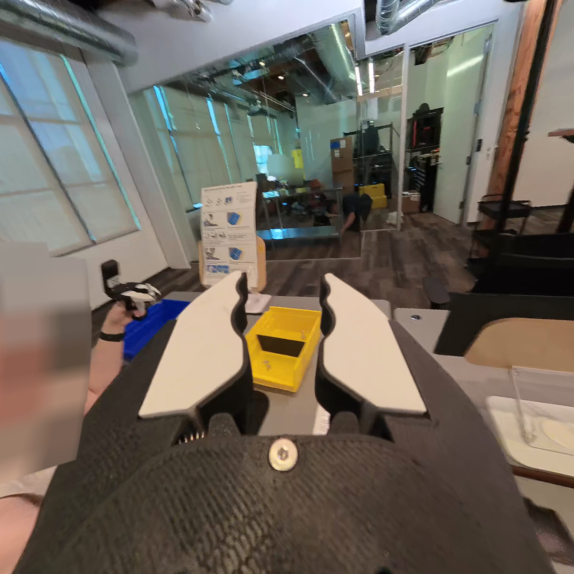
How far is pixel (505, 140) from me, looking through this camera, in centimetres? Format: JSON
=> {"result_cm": 224.6}
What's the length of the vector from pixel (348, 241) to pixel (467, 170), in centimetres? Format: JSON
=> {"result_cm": 195.0}
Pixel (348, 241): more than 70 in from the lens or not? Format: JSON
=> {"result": true}
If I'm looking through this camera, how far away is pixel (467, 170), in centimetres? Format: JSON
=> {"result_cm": 355.7}
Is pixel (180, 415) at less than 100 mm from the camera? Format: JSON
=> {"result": true}
